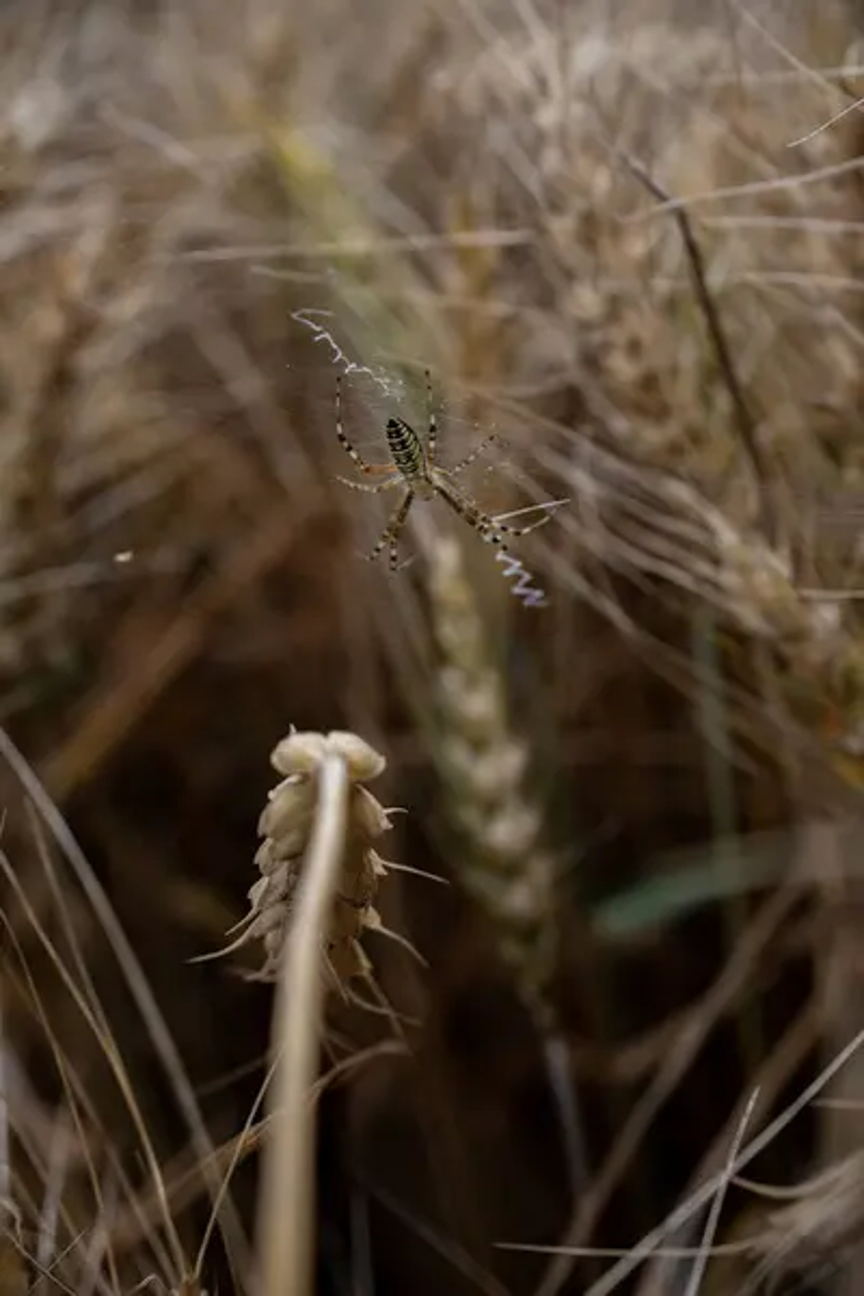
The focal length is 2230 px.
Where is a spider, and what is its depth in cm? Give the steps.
Position in the image: (422, 480)
Endpoints: (338, 415), (506, 547)
Size in pixels = √((506 - 338)² + (547 - 415)²) = 214 px
Real size ≈ 3.2 cm
Distance from the camera = focal length × real size / size in pixels = 2230 × 3.2 / 214 = 33.3 cm
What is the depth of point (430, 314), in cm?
39.0
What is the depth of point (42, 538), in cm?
41.7
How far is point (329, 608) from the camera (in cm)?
45.3
